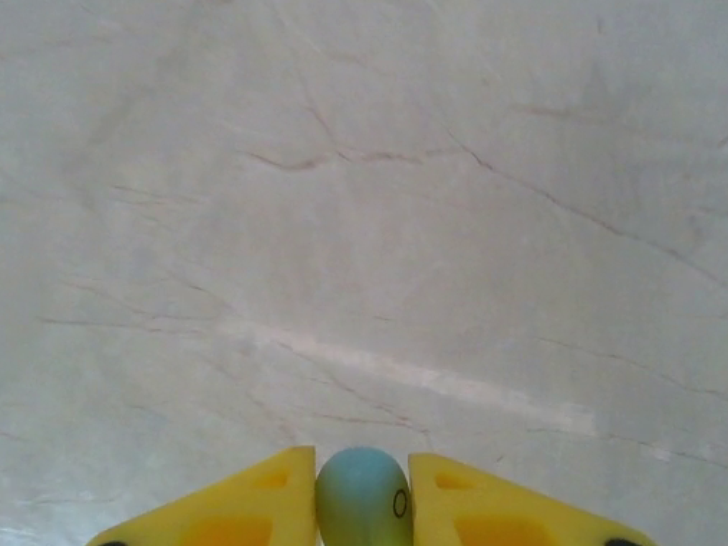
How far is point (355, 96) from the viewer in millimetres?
157

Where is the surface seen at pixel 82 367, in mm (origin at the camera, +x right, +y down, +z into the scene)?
(-112, 37, 221)

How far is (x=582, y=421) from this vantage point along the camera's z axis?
0.158m

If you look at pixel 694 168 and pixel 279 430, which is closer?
pixel 694 168

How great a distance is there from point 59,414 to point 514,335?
0.623 ft

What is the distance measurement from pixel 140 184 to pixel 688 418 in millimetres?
180

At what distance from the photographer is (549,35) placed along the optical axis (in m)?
0.137

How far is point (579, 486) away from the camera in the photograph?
0.534ft

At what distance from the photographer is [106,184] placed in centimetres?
19.4

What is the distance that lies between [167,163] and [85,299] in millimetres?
68

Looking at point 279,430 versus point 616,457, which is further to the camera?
point 279,430

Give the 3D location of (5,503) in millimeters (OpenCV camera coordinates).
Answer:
(-169, 109, 261)

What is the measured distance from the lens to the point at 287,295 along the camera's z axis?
0.591 feet

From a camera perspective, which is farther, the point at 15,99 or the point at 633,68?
the point at 15,99

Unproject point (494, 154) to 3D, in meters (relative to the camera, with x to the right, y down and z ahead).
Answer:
(0.034, -0.031, 0.148)

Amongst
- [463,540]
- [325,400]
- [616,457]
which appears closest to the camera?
[463,540]

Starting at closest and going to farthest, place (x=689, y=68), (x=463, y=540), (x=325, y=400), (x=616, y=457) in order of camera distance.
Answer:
(x=463, y=540) < (x=689, y=68) < (x=616, y=457) < (x=325, y=400)

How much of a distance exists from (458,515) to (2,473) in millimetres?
267

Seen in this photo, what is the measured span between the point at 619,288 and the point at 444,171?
5.5 centimetres

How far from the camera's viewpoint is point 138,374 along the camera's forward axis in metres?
0.211

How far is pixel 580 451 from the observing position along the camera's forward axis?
160 millimetres

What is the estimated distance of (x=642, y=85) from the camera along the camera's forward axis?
0.436 ft

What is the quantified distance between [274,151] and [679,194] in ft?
0.359
